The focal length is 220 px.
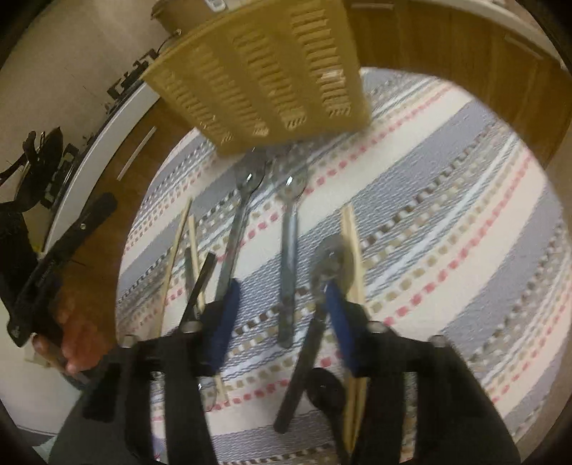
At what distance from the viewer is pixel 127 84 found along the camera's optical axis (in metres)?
0.433

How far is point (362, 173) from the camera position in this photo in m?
0.164

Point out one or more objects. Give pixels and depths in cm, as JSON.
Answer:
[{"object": "metal spoon", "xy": [290, 258], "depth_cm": 16.1}, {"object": "black utensil", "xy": [198, 286], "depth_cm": 18.4}, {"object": "black-handled spoon", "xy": [315, 322], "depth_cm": 13.7}, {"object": "small round table", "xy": [465, 215], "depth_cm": 12.0}]

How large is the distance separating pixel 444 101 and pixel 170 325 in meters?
0.367

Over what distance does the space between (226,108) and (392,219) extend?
16.5cm

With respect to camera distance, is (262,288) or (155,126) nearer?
(262,288)

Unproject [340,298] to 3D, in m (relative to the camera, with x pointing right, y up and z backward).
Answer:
(0.029, -0.034, -0.108)

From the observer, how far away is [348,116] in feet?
0.547

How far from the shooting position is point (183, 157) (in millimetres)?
283

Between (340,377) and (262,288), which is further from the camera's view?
(262,288)

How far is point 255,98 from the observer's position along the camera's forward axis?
156 millimetres

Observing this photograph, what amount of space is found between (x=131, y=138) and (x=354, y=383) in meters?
0.523

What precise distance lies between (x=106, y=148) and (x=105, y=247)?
0.221 metres

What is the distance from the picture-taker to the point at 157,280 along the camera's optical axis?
215 mm

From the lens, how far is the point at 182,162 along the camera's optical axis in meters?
0.278

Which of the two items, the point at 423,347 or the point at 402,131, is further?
the point at 402,131

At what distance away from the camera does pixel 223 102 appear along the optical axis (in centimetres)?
16.0

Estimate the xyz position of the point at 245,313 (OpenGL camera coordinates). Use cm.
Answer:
(-3.0, -6.3, -16.2)
